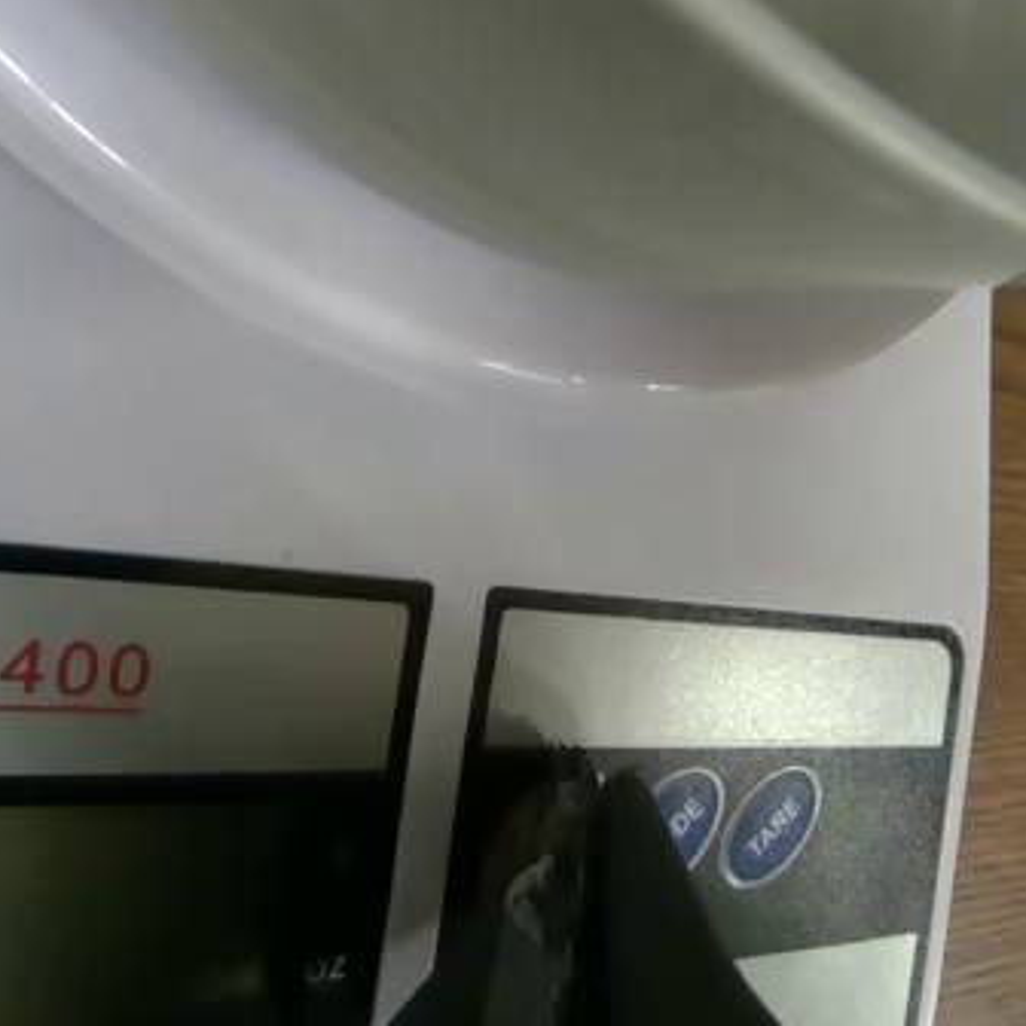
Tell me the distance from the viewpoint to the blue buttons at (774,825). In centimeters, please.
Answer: 11.5 cm.
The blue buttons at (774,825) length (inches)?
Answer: 0.6 in.
